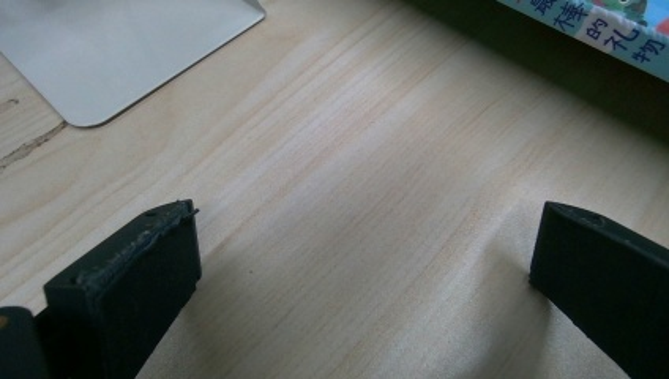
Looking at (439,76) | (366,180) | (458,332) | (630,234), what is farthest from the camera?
(439,76)

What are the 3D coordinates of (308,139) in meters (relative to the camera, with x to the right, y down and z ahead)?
(-0.009, -0.017, 0.117)

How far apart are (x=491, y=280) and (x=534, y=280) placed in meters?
0.011

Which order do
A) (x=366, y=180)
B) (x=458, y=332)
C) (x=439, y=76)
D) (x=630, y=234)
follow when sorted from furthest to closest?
(x=439, y=76) → (x=366, y=180) → (x=458, y=332) → (x=630, y=234)

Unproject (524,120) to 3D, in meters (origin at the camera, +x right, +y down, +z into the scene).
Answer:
(0.067, -0.024, 0.121)

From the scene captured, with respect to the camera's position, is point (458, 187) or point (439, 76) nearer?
point (458, 187)

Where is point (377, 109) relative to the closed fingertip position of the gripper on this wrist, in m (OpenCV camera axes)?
(0.006, -0.036, 0.010)

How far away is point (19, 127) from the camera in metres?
0.119

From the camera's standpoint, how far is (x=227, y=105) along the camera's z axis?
0.407 ft

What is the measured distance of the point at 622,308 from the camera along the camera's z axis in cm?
6.3

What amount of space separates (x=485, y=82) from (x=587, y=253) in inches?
3.16

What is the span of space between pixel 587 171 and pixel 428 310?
72 mm

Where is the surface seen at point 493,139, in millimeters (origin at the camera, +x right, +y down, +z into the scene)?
(54, -17, 117)

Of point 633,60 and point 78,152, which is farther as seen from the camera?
point 78,152

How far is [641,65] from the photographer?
0.093 metres

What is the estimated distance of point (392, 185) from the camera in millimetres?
109

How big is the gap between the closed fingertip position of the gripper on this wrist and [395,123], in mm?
33

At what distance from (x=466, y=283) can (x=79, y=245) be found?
4.43 inches

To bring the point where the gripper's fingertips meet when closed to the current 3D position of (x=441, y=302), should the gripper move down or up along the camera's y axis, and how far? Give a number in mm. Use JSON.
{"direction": "down", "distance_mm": 23}

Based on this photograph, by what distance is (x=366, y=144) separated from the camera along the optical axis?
4.58 inches

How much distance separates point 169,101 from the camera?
0.410ft

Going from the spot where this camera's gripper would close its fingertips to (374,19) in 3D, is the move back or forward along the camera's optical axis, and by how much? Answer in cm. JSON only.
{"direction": "forward", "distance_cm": 3.2}

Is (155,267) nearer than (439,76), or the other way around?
(155,267)

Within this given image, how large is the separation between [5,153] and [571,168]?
18.9 centimetres

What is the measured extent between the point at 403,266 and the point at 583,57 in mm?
115

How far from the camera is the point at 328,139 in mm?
117

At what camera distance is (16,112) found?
122mm
